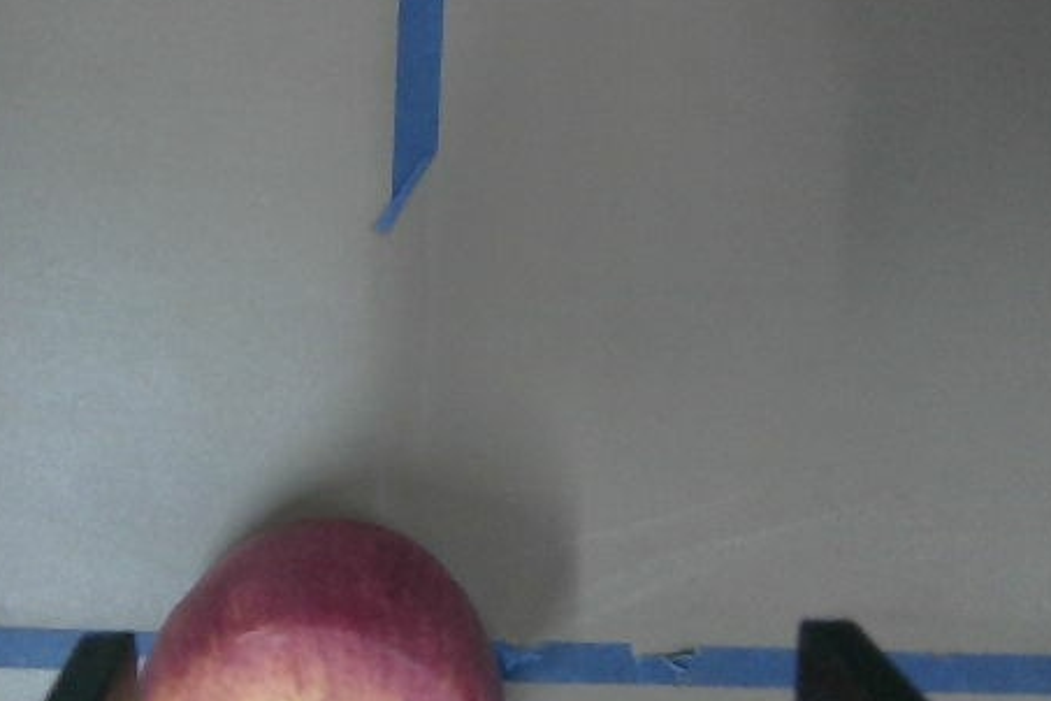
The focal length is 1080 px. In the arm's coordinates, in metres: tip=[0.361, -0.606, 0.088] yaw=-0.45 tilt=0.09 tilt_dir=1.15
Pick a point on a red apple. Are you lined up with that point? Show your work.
Red apple: pixel (325, 683)
Where the gripper would land: (435, 506)
Gap right in the image ≈ -0.022 m
Gap up in the image ≈ -0.018 m
Image right, in the arm's axes = (cos(yaw), sin(yaw)) = (cos(-0.45), sin(-0.45)) = (0.900, -0.435)
Image up, in the arm's axes = (-sin(yaw), cos(yaw)) = (0.435, 0.900)
Move = gap right × image right + gap up × image up = -0.022 × (0.900, -0.435) + (-0.018) × (0.435, 0.900) = (-0.028, -0.007) m
Goal = tip + move = (0.361, -0.606) + (-0.028, -0.007) = (0.333, -0.613) m
Length of the move = √((-0.028)² + (-0.007)²) = 0.029 m
Lined up (within 0.02 m)? 0.029 ≥ 0.02, so no
